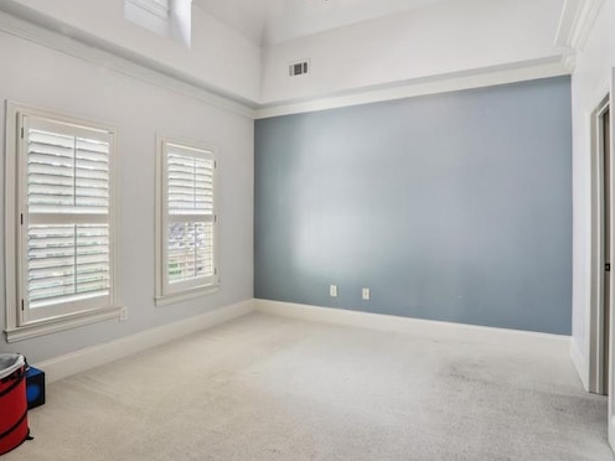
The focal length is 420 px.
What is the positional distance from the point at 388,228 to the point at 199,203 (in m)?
2.17

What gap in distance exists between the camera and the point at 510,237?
430 centimetres

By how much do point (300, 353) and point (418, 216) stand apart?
199 cm

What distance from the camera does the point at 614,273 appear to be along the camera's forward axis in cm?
237

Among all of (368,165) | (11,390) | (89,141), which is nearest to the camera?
(11,390)

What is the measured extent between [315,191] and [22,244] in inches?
129

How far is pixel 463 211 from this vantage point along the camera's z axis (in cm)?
449

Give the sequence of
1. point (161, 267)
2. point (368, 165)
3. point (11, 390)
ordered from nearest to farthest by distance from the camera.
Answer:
1. point (11, 390)
2. point (161, 267)
3. point (368, 165)

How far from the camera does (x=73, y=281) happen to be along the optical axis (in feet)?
10.5

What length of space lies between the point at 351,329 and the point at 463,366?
1.40 meters

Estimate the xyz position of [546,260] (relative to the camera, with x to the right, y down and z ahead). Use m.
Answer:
(2.26, 0.29, 4.17)

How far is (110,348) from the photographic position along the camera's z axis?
3.54 m

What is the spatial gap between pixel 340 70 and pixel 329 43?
36cm

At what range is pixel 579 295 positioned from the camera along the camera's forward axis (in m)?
3.71

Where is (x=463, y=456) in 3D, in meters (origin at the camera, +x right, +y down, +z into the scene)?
(0.82, 1.20, 2.31)

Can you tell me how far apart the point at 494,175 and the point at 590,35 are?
147 centimetres

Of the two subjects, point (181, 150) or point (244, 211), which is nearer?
point (181, 150)

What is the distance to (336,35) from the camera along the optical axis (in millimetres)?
4792

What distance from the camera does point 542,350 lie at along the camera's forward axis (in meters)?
4.13

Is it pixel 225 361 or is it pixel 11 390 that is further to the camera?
pixel 225 361

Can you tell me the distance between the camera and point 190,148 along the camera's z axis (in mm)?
4404

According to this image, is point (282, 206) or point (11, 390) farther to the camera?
point (282, 206)

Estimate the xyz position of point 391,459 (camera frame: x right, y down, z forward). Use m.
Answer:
(0.43, 1.21, 2.26)
